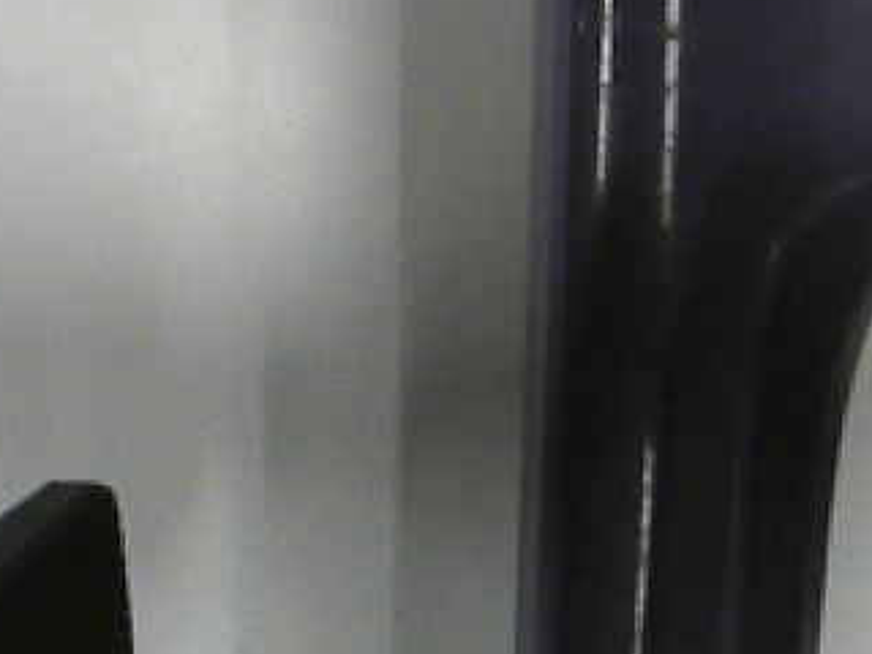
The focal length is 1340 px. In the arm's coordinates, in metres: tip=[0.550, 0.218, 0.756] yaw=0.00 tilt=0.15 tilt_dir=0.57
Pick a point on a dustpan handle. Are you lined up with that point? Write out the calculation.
Dustpan handle: at (652, 532)
Where the gripper would land: (520, 407)
Offset right in the picture ≈ 0.016 m
Offset up in the picture ≈ -0.016 m
Picture right, in the arm's axes = (cos(yaw), sin(yaw)) = (cos(0.00), sin(0.00)) = (1.000, 0.000)
Picture up, in the arm's axes = (-sin(yaw), cos(yaw)) = (0.000, 1.000)
Move = offset right * picture right + offset up * picture up = 0.016 * (1.000, 0.000) + (-0.016) * (0.000, 1.000) = (0.016, -0.016) m
New position = tip + move = (0.550, 0.218) + (0.016, -0.016) = (0.566, 0.202) m
Length of the move = sqrt(0.016^2 + (-0.016)^2) = 0.023 m
Lined up (within 0.02 m)? 0.023 >= 0.02, so no
